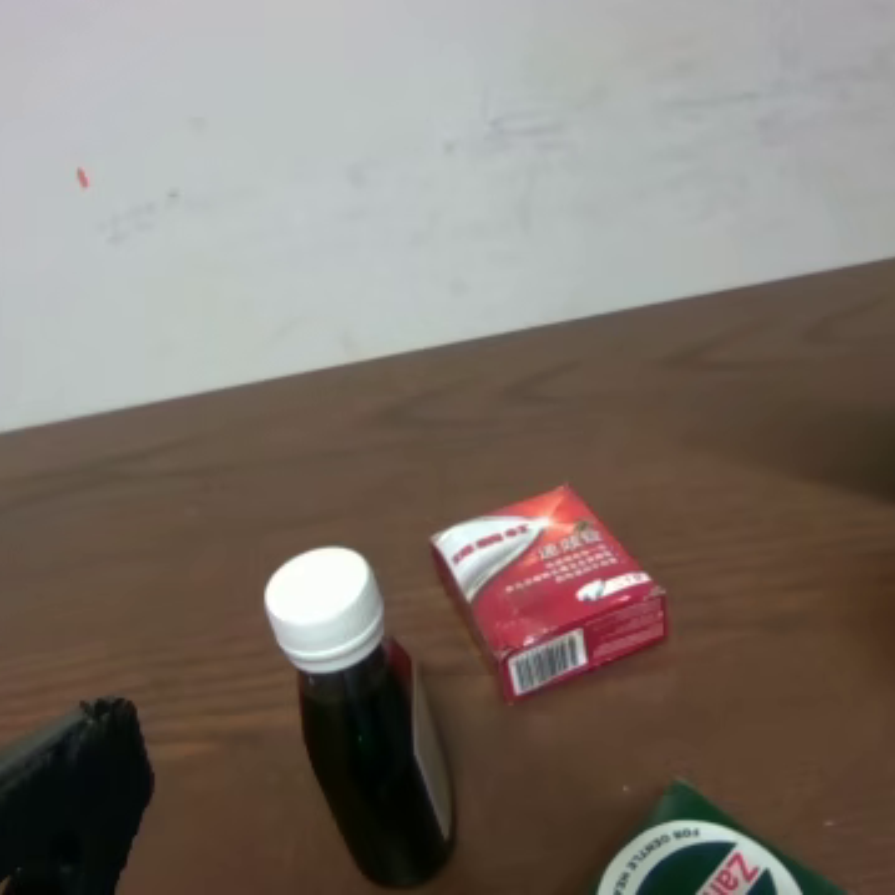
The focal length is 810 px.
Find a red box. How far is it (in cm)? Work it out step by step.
Location: (562, 604)
Edge pixels: (470, 620), (626, 553)
Span in the image = √((626 - 470)² + (620 - 553)²) = 170 px
Actual span ≈ 6.8 cm
Depth = focal length × actual span / span in the image = 810 × 6.8 / 170 = 32.4 cm
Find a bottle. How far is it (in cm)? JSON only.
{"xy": [372, 746], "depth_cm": 23.1}
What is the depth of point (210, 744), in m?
0.321
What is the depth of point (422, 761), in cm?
24.6
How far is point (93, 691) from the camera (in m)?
0.357
